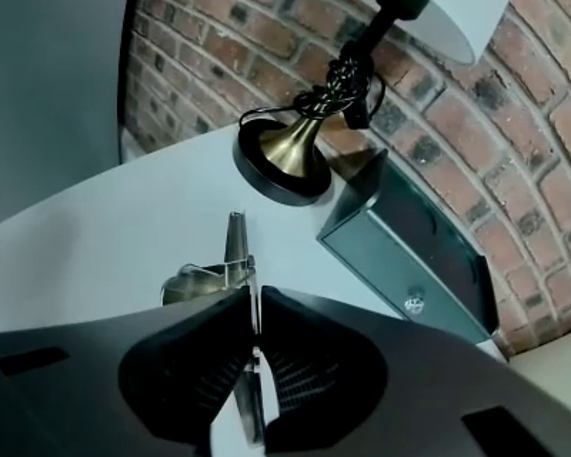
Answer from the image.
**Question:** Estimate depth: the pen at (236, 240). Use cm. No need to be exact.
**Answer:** 18

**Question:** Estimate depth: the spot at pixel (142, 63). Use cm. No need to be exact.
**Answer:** 37

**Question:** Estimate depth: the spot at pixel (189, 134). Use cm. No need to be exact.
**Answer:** 44

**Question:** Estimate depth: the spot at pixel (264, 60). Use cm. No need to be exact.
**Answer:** 27

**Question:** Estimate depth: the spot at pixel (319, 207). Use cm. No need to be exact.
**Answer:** 26

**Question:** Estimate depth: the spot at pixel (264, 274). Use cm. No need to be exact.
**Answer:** 19

